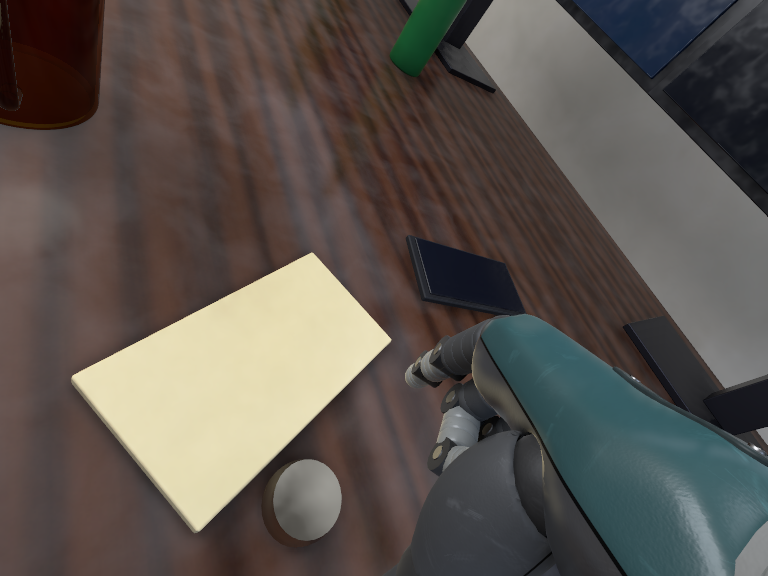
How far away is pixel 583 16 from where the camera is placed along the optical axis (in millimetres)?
775

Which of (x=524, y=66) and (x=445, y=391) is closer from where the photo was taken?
(x=445, y=391)

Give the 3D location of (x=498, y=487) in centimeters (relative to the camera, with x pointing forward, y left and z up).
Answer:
(8.6, -2.5, -4.4)

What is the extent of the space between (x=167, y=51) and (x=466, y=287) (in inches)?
16.60

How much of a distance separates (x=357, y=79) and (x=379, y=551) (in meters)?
0.65

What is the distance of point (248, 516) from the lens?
0.23 meters

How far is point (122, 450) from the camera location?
0.22 m

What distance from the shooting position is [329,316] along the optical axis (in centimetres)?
33.0

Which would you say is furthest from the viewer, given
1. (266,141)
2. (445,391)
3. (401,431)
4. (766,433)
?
(766,433)

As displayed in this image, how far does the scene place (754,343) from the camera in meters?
1.21

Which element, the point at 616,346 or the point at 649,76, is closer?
the point at 616,346

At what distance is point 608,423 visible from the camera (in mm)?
76

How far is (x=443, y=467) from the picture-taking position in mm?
151

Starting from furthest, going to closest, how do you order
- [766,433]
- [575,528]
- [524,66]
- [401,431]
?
[524,66]
[766,433]
[401,431]
[575,528]

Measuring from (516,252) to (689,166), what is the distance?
1.15 metres

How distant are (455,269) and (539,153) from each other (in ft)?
2.18

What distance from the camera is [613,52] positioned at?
0.73m

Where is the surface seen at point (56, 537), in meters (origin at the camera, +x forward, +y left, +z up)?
(0.185, 0.155, -0.118)

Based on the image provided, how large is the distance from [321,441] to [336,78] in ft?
1.79

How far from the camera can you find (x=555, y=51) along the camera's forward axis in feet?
5.47

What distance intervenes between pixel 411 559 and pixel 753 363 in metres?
1.60

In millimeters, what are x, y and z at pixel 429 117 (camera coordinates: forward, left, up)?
(720, -84, 314)

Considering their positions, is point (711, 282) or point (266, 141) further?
point (711, 282)
